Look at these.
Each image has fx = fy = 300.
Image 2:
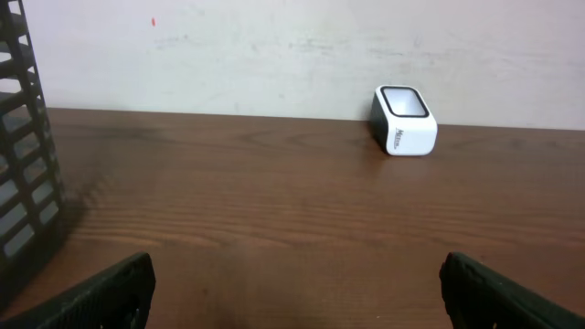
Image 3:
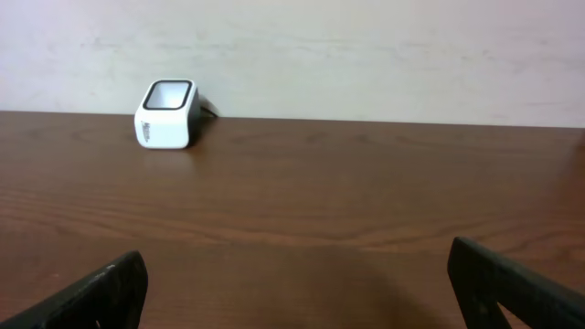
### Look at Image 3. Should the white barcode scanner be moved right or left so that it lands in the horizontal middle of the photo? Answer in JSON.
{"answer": "right"}

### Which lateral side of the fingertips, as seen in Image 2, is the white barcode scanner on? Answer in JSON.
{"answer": "right"}

